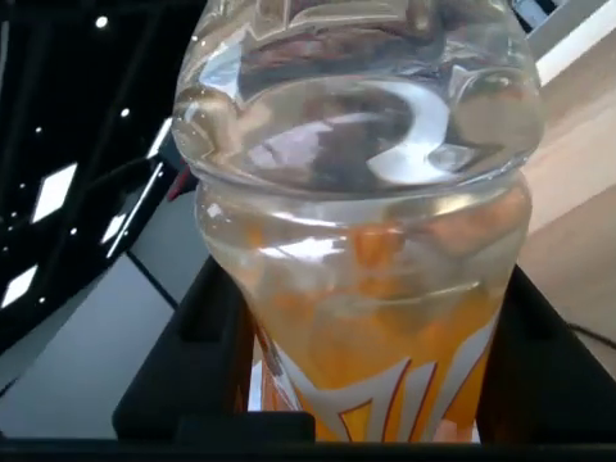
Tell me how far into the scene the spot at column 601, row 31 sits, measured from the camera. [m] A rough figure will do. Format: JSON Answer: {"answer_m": 0.27}
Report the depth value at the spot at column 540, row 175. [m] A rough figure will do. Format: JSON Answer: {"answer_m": 0.46}
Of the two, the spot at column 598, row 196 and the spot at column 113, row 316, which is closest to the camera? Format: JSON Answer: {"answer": "spot at column 598, row 196"}
